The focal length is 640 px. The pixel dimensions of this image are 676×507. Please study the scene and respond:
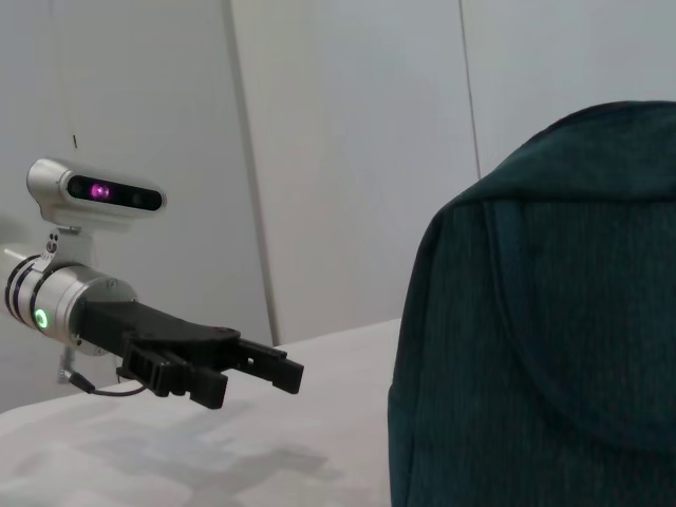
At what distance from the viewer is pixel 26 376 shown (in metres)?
1.374

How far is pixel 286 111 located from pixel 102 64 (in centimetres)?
44.0

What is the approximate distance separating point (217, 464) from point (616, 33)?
505 mm

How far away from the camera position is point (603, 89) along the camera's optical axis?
603 millimetres

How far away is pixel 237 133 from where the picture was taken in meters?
1.397

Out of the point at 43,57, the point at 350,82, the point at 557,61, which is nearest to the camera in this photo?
the point at 557,61

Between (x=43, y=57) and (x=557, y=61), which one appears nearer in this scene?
(x=557, y=61)

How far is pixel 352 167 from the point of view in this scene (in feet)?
3.262

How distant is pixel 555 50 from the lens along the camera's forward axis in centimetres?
63.6

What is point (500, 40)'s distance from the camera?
27.23 inches

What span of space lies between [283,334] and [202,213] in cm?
31.9

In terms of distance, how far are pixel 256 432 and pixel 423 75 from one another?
49.3cm

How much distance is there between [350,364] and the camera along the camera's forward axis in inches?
27.31

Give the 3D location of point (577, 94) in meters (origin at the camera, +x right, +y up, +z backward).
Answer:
(0.225, 0.156, -0.627)

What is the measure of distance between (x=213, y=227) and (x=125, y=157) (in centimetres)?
23.3

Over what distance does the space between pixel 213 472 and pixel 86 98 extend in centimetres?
105.4

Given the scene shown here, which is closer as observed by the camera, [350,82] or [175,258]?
[350,82]

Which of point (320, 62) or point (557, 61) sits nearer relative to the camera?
point (557, 61)

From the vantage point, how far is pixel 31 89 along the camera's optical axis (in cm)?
129.1

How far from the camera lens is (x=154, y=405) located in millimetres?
647

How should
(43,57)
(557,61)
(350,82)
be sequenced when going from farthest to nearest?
1. (43,57)
2. (350,82)
3. (557,61)

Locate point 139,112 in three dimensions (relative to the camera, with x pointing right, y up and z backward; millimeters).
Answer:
(-429, 298, -1345)

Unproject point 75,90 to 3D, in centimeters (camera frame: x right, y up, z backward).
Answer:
(-54.7, 33.5, -131.1)
